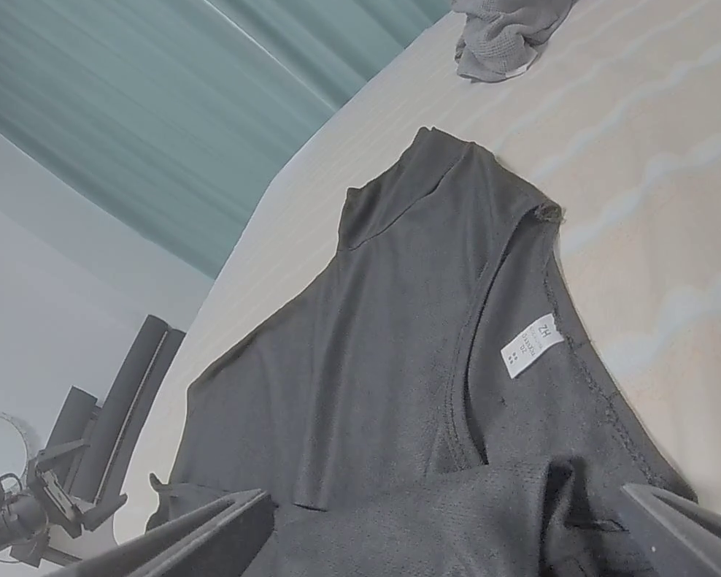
[INFO] camera range gap pixel 369,75 over pixel 573,209: 136 cm.
[INFO] pixel 266,305 z distance from camera: 54 cm.
[INFO] range to pixel 702,187: 13 cm.
